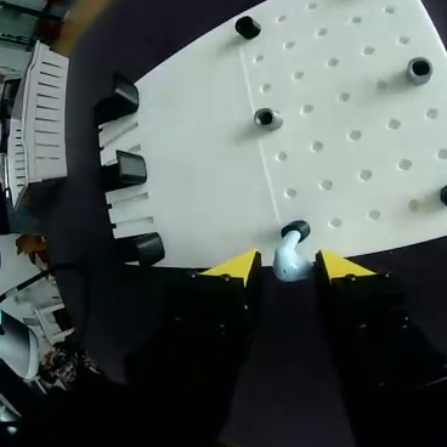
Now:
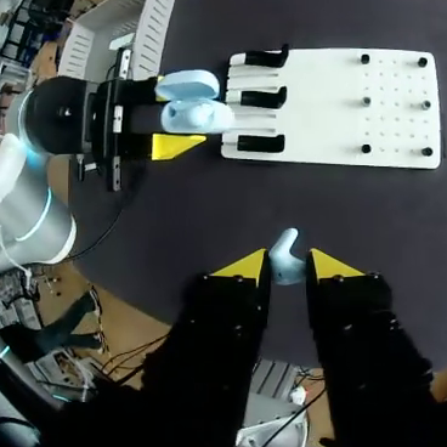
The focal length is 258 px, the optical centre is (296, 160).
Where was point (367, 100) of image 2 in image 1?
[267, 115]
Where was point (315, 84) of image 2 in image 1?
[180, 117]
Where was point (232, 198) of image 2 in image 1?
[154, 313]
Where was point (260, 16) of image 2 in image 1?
[122, 42]
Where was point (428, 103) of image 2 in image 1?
[422, 65]
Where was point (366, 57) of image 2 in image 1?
[247, 24]
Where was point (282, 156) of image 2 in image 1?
[174, 258]
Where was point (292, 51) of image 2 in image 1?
[146, 76]
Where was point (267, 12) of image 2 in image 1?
[128, 32]
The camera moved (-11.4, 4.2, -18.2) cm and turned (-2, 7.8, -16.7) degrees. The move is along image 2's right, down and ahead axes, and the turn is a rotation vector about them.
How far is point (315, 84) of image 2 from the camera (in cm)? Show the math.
Same point in image 1: (180, 117)
Lens distortion: too large to triangulate
Estimated depth ≈ 33.3 cm
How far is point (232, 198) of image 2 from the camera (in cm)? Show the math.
Same point in image 1: (154, 313)
Lens distortion: too large to triangulate
Estimated depth ≈ 35.9 cm
